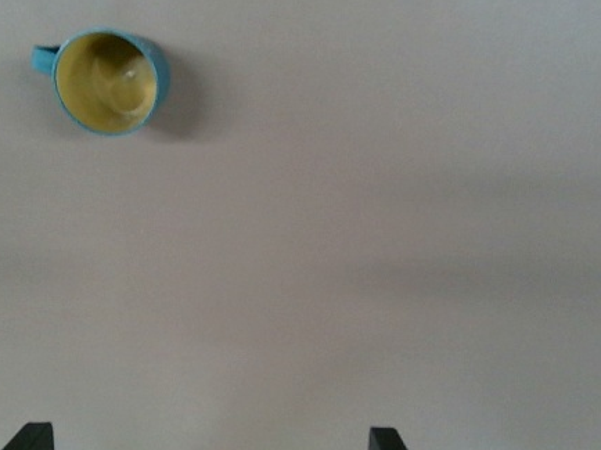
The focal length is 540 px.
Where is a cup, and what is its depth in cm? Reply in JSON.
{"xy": [108, 81], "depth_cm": 50.5}
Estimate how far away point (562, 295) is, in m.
0.577
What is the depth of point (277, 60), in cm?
49.8
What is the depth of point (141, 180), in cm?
54.1
